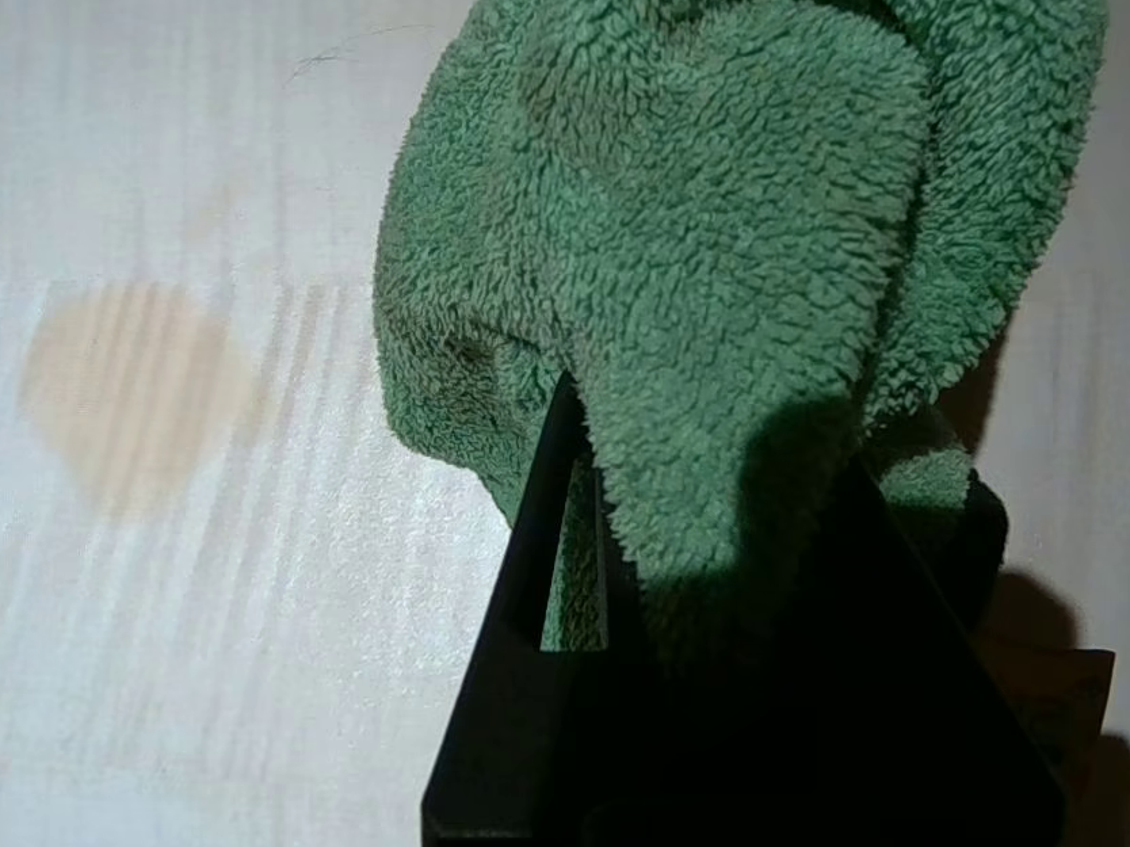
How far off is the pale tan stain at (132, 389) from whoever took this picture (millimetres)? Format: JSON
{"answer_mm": 246}
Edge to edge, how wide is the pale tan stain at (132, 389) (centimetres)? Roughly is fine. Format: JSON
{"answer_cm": 6}
